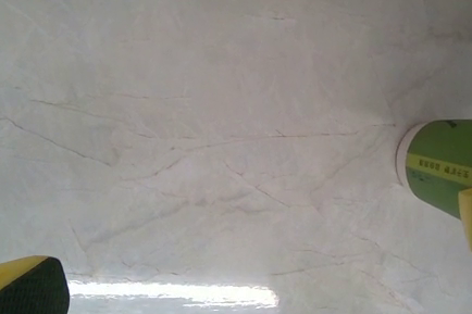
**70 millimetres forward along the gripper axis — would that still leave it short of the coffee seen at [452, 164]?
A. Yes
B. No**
A

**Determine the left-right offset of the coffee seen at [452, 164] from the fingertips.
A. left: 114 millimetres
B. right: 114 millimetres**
B

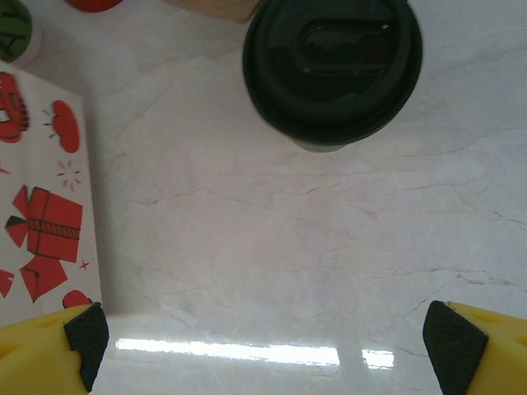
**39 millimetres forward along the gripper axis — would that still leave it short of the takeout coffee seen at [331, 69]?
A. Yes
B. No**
A

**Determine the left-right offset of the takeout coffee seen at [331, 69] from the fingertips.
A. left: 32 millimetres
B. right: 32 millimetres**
B

